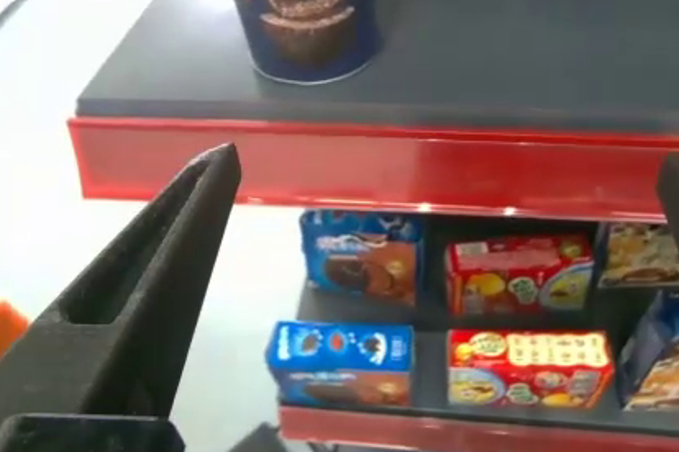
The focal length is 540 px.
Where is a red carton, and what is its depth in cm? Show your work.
Position in the image: (527, 369)
Opposite edges: (449, 367), (612, 369)
Size in pixels = √((612 − 449)² + (369 − 367)²) = 163 px
Physical size ≈ 14.6 cm
Depth = focal length × physical size ÷ size in pixels = 540 × 14.6 ÷ 163 = 48.4 cm
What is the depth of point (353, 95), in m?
0.242
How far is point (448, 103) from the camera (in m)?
0.236
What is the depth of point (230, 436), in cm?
103.3
